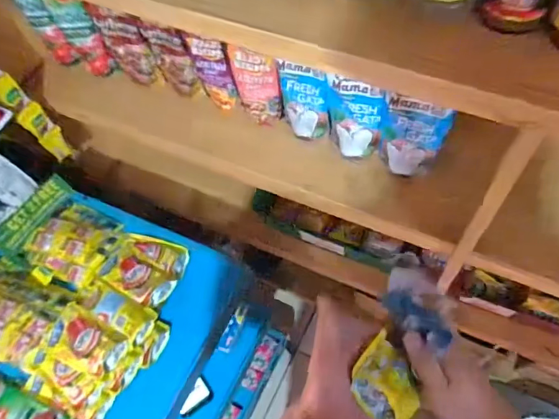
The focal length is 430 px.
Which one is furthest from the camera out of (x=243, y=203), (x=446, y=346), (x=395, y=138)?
(x=243, y=203)

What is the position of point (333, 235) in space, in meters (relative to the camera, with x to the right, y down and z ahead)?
(0.119, 0.058, 0.916)

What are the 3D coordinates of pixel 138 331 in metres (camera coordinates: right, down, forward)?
(-0.228, 0.203, 0.731)

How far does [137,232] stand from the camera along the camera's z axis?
877mm

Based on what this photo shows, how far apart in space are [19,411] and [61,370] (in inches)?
3.51

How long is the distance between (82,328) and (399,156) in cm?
58.8

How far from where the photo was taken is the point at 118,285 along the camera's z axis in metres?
0.793

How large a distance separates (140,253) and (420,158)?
0.534 meters

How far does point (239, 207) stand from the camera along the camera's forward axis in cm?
100.8

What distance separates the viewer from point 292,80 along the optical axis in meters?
0.630

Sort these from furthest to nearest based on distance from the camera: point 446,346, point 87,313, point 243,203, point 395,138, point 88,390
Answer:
point 243,203, point 87,313, point 88,390, point 395,138, point 446,346

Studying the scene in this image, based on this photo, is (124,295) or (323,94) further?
(124,295)

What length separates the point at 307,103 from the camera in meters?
0.646

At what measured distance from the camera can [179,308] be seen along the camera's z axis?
2.552 feet

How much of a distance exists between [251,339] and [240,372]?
0.080 m

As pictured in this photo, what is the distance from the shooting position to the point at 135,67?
791 millimetres

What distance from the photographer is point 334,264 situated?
92.1cm

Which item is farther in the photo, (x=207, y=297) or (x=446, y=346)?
(x=207, y=297)

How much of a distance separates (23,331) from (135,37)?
0.509 meters

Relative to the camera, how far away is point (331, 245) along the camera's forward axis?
922 millimetres

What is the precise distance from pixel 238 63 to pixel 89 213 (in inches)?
17.02

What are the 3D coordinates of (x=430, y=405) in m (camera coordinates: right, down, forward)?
(0.151, 0.195, 0.404)

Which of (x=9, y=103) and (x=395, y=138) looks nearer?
(x=395, y=138)
